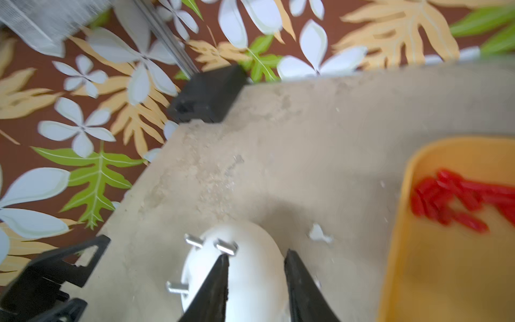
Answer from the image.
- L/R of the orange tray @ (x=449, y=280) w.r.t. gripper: right
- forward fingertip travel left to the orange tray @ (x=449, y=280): 4.9 cm
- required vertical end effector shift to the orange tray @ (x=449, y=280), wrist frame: down 8.9 cm
